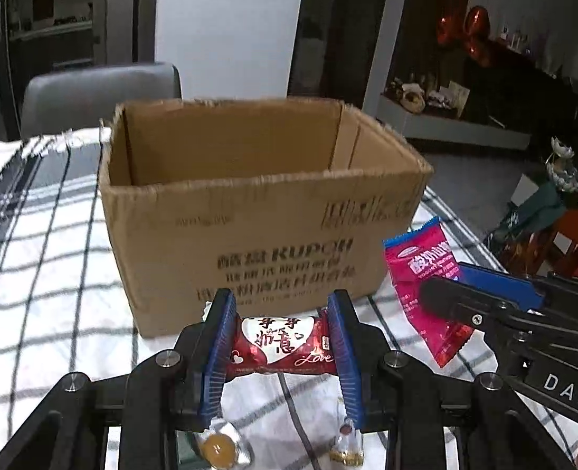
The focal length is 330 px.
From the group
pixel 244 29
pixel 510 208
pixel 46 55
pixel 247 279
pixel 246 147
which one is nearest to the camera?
pixel 247 279

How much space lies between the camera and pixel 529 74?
235.4 centimetres

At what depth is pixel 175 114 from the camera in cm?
27.0

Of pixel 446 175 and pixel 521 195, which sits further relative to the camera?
pixel 446 175

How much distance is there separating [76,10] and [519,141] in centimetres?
483.0

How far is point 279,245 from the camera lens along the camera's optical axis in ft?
0.726

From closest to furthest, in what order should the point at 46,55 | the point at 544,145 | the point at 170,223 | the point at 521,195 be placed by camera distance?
the point at 170,223, the point at 521,195, the point at 46,55, the point at 544,145

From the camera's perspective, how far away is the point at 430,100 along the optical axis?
2.145 metres

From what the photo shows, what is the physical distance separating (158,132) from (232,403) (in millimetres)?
244

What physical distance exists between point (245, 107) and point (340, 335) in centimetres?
25.4

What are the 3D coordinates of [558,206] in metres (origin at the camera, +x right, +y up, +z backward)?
(0.510, 0.044, -0.456)

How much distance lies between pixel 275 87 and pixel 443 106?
1.553 m

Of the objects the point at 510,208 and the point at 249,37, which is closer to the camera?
the point at 249,37

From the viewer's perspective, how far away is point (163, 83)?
579 millimetres

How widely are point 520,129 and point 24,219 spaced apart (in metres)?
3.874

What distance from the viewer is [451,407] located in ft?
0.212

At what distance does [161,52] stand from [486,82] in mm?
2710

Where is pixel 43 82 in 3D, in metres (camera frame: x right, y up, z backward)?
(-0.522, 0.315, -0.483)

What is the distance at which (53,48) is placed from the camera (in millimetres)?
2130

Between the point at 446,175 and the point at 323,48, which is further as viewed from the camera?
the point at 323,48

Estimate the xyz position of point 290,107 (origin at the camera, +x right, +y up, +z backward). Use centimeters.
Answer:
(0.1, 12.7, -30.8)

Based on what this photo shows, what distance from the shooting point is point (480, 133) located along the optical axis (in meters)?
2.434

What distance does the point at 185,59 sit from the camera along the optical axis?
1.140m
